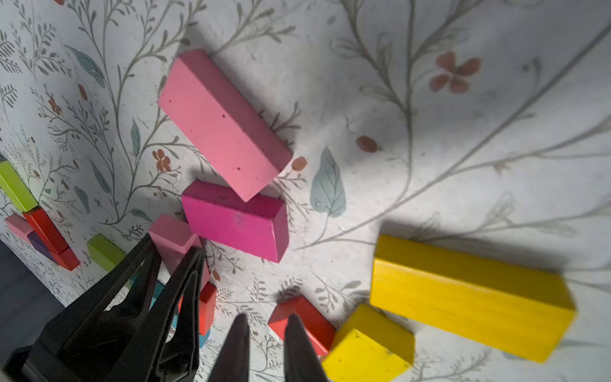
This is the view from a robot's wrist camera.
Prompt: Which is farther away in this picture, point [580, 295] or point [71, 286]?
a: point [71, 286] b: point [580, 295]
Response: a

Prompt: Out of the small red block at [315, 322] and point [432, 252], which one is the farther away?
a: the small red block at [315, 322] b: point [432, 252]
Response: a

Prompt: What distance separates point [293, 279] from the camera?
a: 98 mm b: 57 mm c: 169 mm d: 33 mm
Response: c

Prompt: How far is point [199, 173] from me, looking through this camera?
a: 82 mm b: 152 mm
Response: b

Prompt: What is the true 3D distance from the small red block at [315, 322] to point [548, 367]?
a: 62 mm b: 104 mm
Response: b

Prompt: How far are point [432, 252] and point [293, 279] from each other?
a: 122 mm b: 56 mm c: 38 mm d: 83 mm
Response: d

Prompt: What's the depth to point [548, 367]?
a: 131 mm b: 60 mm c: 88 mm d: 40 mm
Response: a

